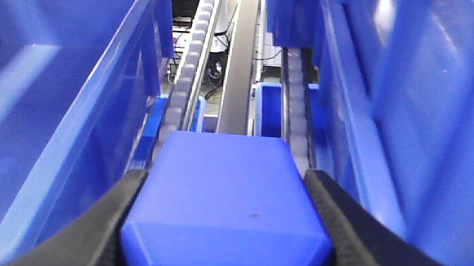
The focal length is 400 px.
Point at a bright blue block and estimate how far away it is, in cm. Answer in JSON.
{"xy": [223, 230], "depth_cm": 8.0}
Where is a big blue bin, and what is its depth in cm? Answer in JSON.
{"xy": [69, 24], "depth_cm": 65.8}
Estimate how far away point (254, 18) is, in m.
0.727
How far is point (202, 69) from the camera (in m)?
0.655
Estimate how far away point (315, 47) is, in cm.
61.1
